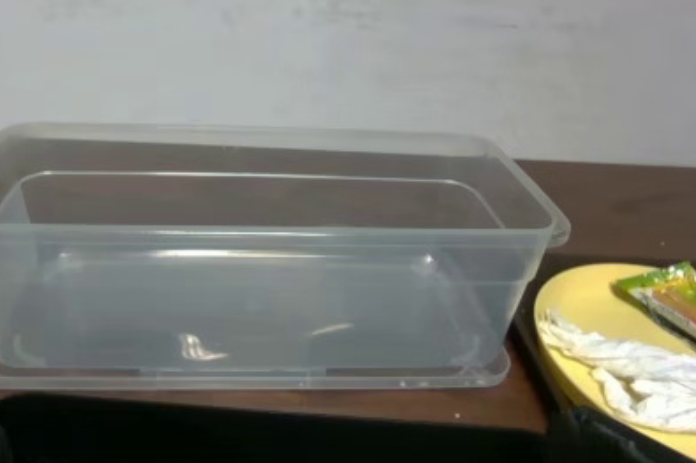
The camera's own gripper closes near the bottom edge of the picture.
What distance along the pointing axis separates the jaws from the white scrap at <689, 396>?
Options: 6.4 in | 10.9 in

6.4 in

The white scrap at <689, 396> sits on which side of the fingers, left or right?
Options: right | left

right

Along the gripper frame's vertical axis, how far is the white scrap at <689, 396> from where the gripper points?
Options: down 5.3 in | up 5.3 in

down 5.3 in

